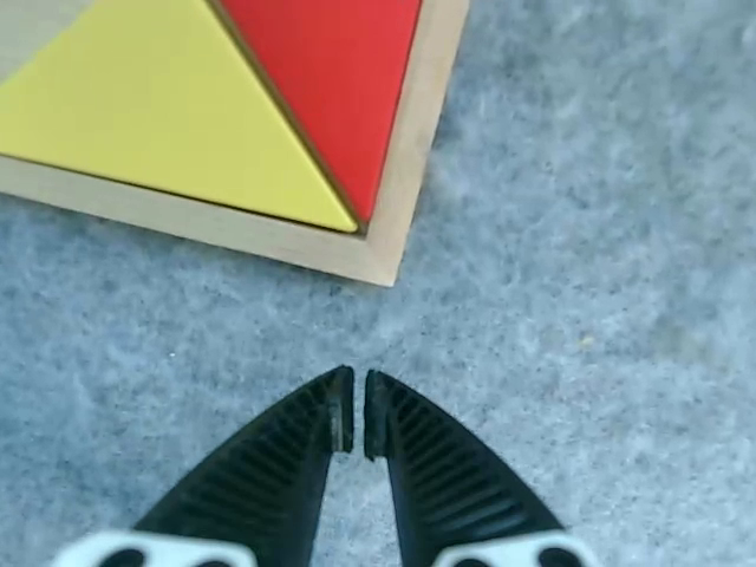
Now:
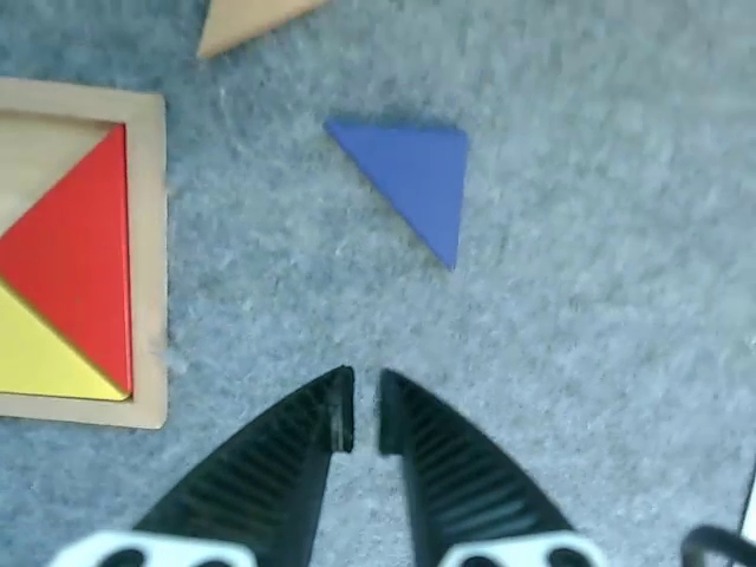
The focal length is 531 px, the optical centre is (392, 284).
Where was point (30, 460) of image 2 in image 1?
[176, 313]
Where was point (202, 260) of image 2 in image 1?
[520, 20]
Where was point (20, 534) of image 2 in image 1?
[140, 422]
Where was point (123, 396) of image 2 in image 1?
[354, 226]
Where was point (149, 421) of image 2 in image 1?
[379, 272]
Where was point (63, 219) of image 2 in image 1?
out of view
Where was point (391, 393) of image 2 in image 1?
on the gripper
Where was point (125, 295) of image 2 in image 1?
[404, 50]
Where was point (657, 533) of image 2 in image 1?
out of view
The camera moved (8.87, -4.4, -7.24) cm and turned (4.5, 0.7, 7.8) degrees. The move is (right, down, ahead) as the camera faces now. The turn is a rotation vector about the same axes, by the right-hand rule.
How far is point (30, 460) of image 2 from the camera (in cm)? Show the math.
Match in image 1: (176, 313)
Lens distortion: small
Without the rotation = (176, 313) rotated by (-4.5, -0.7, -7.8) degrees = (175, 385)
Shift in x = 175 - 30 = 145 px
Pixels from centre = 175 - 392 = -217 px
Depth = (focal length * move right - pixels from centre * move ahead) / shift = (531 * 8.87 - (-217) * (-7.24)) / 145 = (4709.97 - 1571.08) / 145 = 3138.89 / 145 = 21.6 cm
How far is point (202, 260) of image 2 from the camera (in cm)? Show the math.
Match in image 1: (520, 20)
Lens distortion: small
Without the rotation = (520, 20) rotated by (-4.5, -0.7, -7.8) degrees = (476, 57)
Shift in x = 476 - 202 = 274 px
Pixels from centre = 476 - 392 = 84 px
Depth = (focal length * move right - pixels from centre * move ahead) / shift = (531 * 8.87 - 84 * (-7.24)) / 274 = (4709.97 - (-608.16)) / 274 = 5318.13 / 274 = 19.4 cm
